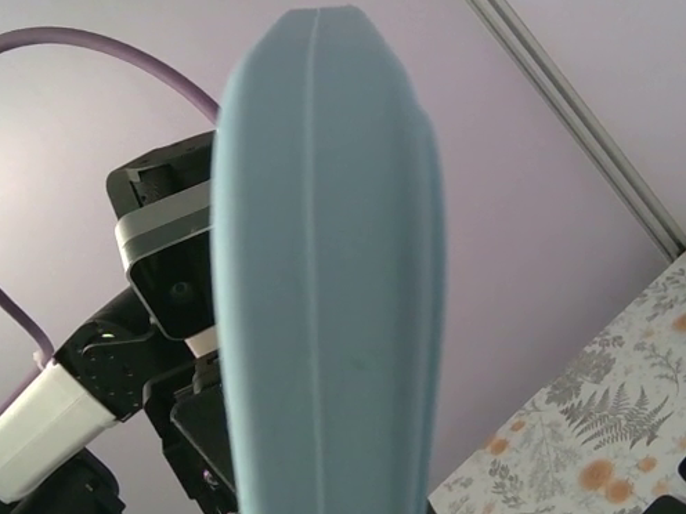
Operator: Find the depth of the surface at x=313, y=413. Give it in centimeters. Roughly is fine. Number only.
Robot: 6
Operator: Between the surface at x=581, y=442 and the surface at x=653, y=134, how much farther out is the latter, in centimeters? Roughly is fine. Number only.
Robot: 11
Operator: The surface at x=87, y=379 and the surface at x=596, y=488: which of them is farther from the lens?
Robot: surface at x=87, y=379
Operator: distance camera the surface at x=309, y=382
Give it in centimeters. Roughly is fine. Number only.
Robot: 5
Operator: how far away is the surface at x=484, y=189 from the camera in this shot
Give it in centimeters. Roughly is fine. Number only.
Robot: 87
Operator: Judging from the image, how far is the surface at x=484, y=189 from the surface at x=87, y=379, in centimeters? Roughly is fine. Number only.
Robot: 66
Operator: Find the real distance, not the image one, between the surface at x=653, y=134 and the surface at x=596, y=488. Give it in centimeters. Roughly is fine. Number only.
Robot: 83
